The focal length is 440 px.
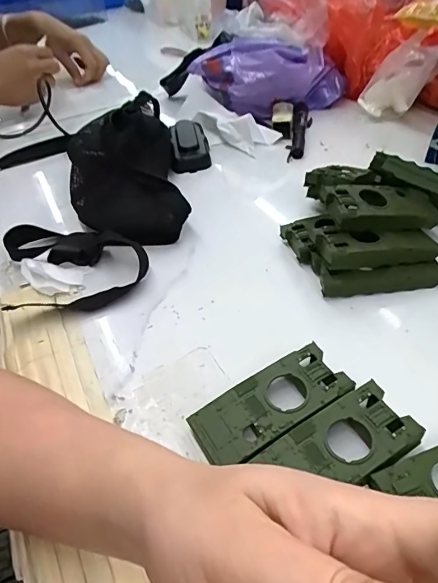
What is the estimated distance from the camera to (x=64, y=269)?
428 millimetres

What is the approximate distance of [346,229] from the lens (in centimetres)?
37.2

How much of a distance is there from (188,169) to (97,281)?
0.21 metres

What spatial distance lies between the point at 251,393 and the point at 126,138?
31.5 centimetres

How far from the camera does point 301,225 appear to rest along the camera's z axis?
0.42 meters

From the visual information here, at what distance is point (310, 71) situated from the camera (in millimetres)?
608

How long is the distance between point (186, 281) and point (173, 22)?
2.967 feet

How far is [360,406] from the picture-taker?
278 millimetres

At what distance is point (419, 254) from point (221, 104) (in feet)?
1.41

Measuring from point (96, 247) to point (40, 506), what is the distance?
263mm

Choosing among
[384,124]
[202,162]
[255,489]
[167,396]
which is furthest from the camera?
[384,124]

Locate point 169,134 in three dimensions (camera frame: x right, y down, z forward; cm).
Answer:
(-6.5, -20.8, 57.8)

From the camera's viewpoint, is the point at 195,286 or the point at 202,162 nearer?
the point at 195,286

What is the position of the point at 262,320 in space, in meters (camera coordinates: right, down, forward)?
(0.036, 0.024, 0.359)

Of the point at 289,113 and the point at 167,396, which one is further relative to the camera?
the point at 289,113

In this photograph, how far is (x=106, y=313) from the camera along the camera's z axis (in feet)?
1.26

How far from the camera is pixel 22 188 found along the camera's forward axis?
1.847ft

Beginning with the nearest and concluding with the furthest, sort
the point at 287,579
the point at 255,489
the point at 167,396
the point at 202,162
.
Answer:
the point at 287,579 < the point at 255,489 < the point at 167,396 < the point at 202,162

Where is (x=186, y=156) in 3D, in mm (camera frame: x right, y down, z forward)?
(-41, -169, 548)

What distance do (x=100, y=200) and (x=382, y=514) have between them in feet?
1.35

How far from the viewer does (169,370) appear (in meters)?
0.34

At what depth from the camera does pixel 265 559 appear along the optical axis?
120 mm

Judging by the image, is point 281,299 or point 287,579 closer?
point 287,579
